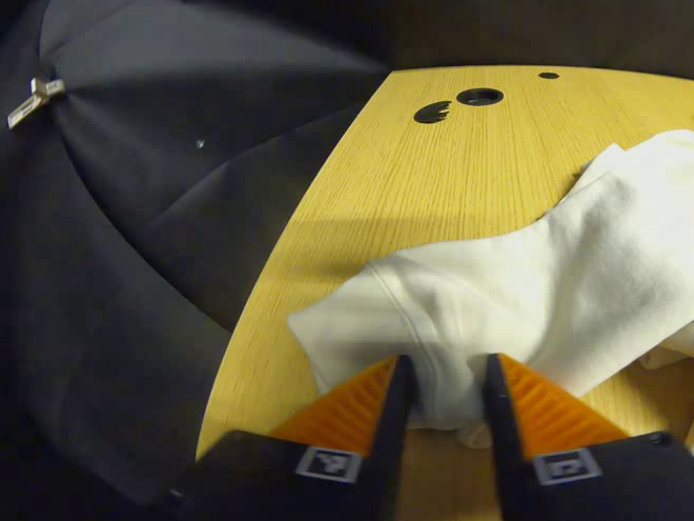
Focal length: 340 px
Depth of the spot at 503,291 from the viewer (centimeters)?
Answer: Somewhere near 14.5 cm.
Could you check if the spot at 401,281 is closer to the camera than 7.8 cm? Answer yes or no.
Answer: No.
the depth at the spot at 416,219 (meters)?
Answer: 0.220 m, roughly.
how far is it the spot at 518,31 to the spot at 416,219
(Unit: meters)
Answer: Close to 0.354 m.
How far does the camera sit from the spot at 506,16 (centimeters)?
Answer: Close to 28.3 cm.
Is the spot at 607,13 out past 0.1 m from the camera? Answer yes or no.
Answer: Yes.
